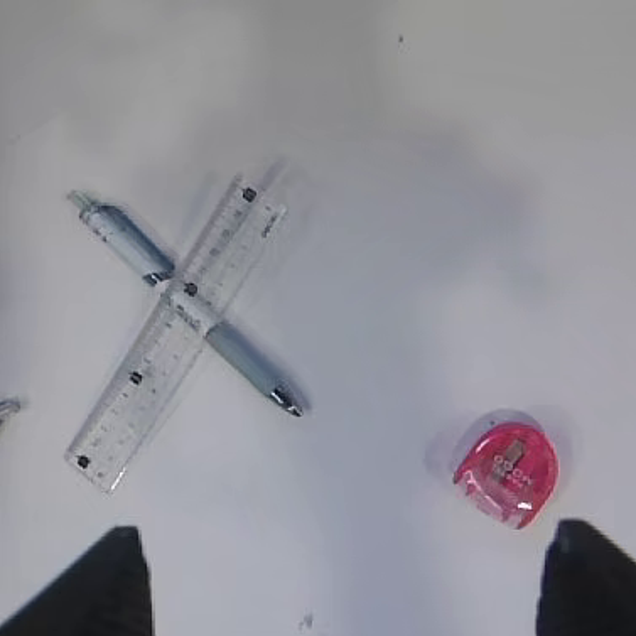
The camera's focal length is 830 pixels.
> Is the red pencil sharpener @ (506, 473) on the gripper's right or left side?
right
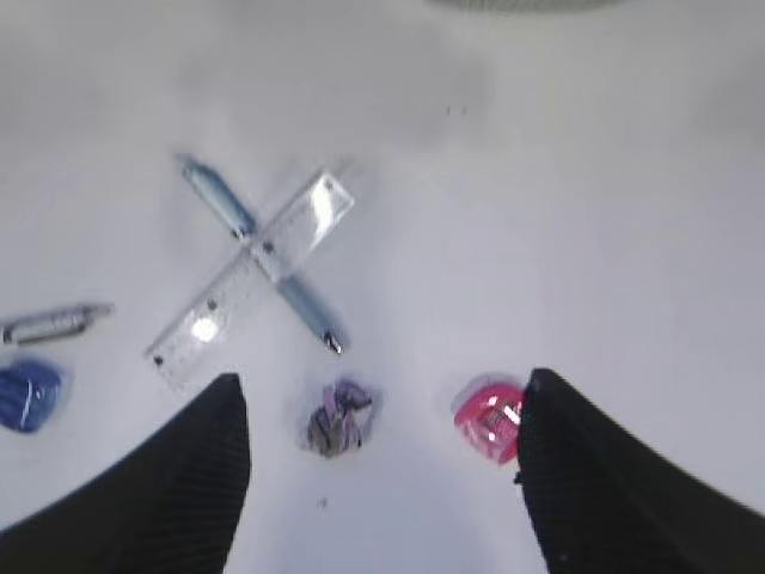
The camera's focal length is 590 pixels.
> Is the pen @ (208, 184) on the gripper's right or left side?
left
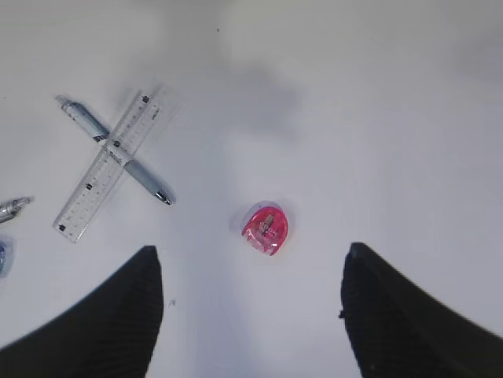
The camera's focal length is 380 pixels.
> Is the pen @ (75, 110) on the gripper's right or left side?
left
